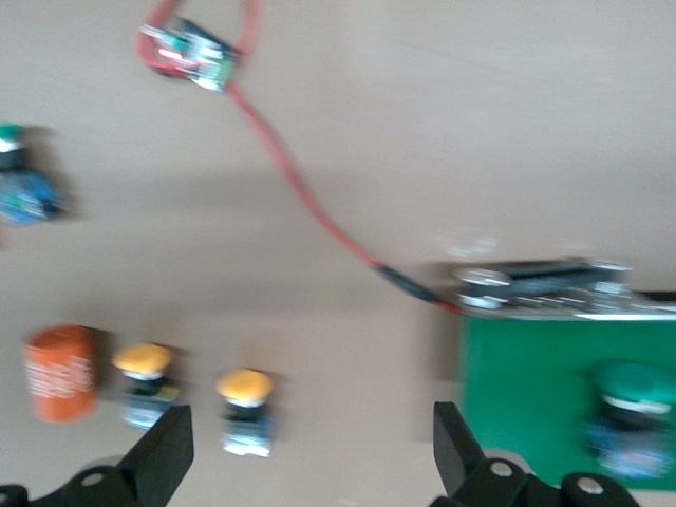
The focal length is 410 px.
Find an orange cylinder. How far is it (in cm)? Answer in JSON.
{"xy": [63, 372], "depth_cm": 36.9}
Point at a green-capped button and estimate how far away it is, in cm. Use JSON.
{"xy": [631, 407], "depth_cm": 29.8}
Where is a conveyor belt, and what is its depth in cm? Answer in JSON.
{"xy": [549, 392], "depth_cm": 30.1}
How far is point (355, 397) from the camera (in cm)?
39.7
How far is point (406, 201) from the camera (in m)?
0.336
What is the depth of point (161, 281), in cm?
37.6
